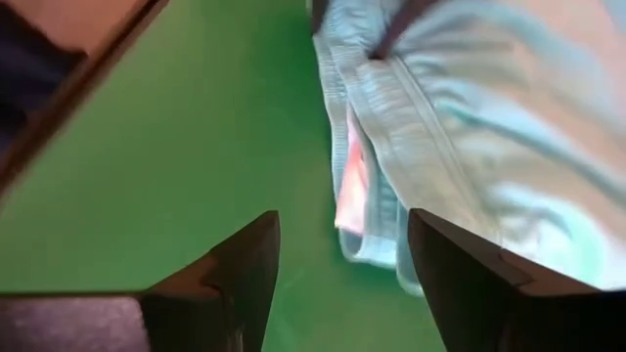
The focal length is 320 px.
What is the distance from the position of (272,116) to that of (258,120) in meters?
0.010

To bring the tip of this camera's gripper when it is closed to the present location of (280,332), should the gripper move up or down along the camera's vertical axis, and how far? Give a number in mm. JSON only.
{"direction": "down", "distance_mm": 73}

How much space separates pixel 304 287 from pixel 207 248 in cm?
6.4

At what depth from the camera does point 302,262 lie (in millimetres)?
200

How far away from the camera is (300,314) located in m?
0.190

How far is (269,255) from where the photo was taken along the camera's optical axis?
0.299 feet

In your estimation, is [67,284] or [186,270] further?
[67,284]

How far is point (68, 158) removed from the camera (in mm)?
190

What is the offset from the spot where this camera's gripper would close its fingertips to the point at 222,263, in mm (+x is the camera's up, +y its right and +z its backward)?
(0, -30, 41)

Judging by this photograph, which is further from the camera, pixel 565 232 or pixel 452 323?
pixel 565 232

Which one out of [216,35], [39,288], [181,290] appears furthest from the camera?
[216,35]

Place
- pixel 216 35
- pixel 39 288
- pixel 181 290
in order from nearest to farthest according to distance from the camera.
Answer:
pixel 181 290, pixel 39 288, pixel 216 35

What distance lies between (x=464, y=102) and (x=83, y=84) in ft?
0.844

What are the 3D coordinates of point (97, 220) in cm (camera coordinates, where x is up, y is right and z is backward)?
(-2.5, -12.6, -18.3)

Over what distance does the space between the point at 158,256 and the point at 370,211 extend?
12.8 cm

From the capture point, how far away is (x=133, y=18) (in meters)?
0.228

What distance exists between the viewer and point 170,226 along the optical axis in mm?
191

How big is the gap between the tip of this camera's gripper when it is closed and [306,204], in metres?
0.103

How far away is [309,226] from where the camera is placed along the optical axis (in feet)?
0.680

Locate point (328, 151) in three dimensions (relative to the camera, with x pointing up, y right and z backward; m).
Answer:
(0.019, 0.011, -0.226)

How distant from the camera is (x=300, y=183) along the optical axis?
0.215 m

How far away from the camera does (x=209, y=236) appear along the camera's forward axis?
0.193 meters

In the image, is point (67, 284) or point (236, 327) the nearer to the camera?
point (236, 327)

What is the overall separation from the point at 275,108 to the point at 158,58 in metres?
0.088

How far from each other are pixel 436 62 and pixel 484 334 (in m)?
0.210

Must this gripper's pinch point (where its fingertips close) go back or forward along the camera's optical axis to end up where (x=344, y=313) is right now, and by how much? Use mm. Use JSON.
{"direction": "forward", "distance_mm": 86}

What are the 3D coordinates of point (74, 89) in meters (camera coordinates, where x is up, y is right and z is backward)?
(0.057, -0.155, -0.204)
